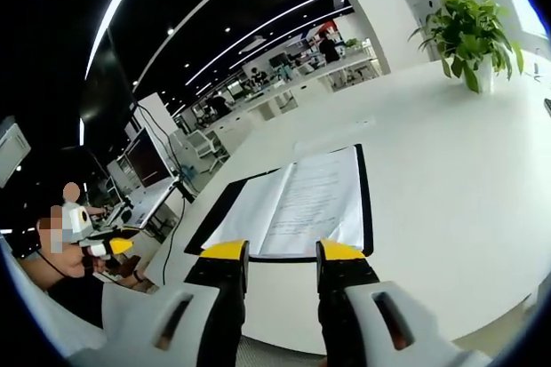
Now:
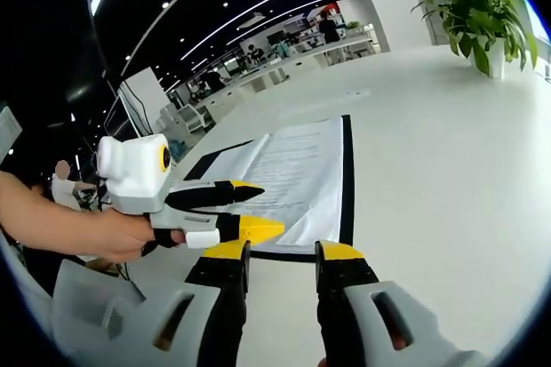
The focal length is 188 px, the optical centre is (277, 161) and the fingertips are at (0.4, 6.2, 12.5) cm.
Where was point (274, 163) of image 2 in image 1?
[304, 189]
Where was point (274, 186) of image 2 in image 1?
[308, 207]
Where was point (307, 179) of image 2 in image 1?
[334, 201]
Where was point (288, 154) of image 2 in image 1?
[315, 181]
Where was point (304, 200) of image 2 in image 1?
[334, 216]
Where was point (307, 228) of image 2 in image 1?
[341, 236]
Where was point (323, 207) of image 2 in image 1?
[350, 220]
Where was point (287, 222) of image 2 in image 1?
[323, 234]
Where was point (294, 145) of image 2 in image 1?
[318, 173]
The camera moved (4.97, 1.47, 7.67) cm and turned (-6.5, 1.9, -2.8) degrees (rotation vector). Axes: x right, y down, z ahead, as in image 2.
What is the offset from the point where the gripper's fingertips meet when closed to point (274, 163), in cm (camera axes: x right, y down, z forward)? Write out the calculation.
In image 1: (304, 189)
Lens distortion: small
With the camera's turn undone = (304, 189) rotated by (6.5, -1.9, 2.8) degrees = (297, 169)
Disparity in x = 297 − 274 = 23 px
Pixels from centre = 297 − 277 = 20 px
Depth = (focal length × move right − pixels from centre × move ahead) ÷ disparity = (188 × 4.97 − 20 × 7.67) ÷ 23 = (934.36 − 153.4) ÷ 23 = 780.96 ÷ 23 = 34.0 cm
Right of the camera = (x − centre x) × depth ÷ focal length = (274 − 277) × 34.0 ÷ 188 = -0.5 cm
Down from the camera = (y − centre y) × depth ÷ focal length = (163 − 161) × 34.0 ÷ 188 = 0.4 cm
From the fingertips = (right, down, depth) − fingertips = (-0.5, 0.4, 34.0) − (0.4, 6.2, 12.5) = (-0.9, -5.8, 21.5) cm
Would closing now pinch that exact spot? no
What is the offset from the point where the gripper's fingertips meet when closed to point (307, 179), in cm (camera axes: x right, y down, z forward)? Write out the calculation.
In image 1: (334, 201)
Lens distortion: too large to triangulate
Depth ≈ 26.9 cm
Right of the camera ≈ 4.2 cm
Down from the camera ≈ 2.7 cm
From the fingertips = (right, down, depth) − fingertips = (4.2, 2.7, 26.9) − (0.4, 6.2, 12.5) = (3.8, -3.5, 14.4) cm
Would closing now pinch that exact spot? no
